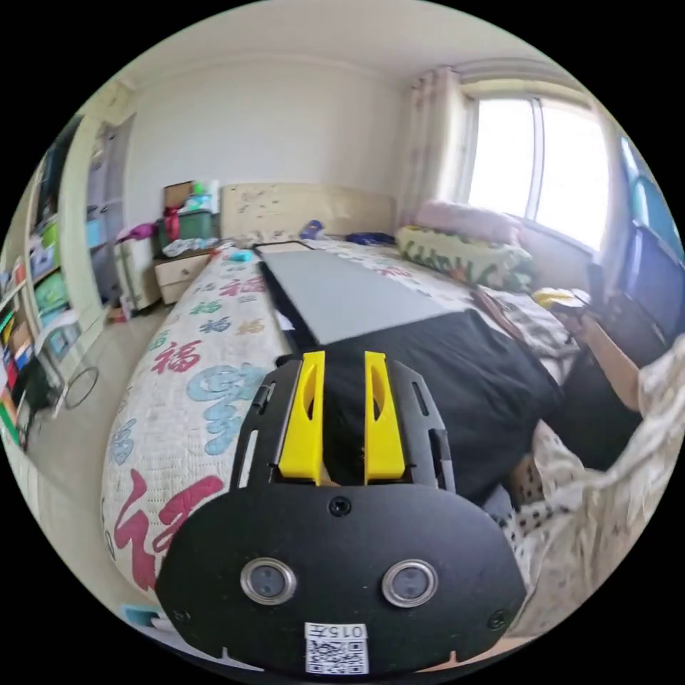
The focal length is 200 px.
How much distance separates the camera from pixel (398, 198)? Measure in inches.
I'd say 106.0 inches.
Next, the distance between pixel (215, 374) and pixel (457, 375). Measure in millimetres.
Somewhere around 605 millimetres.
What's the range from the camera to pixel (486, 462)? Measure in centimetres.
It's 28.1 centimetres away.
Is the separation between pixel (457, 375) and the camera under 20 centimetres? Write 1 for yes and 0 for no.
0
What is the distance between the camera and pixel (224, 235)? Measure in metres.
That's 2.211 metres.
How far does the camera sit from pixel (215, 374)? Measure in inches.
Its depth is about 16.8 inches.
